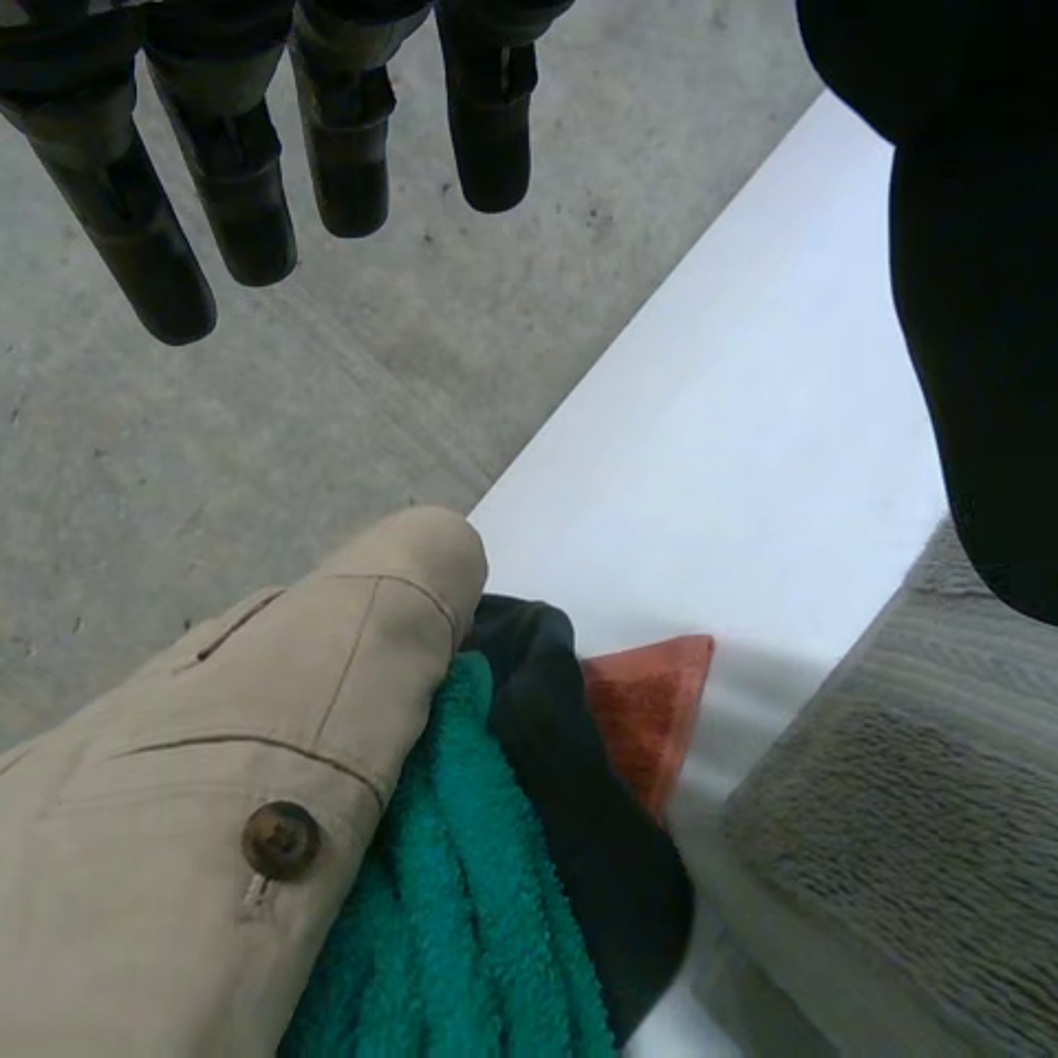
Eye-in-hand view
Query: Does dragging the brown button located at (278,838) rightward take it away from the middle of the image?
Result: no
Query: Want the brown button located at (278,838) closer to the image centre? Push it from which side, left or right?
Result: left
